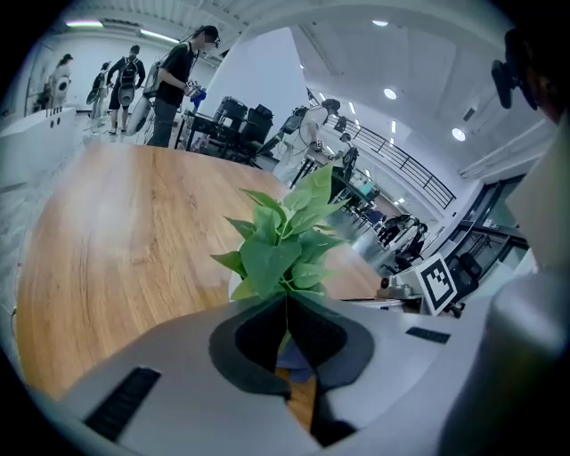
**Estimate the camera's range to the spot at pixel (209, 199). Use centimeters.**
35.0 centimeters

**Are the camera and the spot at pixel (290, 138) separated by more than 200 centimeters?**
no

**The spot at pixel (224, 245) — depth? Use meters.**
0.267 meters

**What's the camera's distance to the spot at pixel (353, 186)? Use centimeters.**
113.1 centimeters

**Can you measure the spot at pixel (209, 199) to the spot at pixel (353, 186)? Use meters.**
1.185 meters

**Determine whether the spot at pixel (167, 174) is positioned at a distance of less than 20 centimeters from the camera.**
no

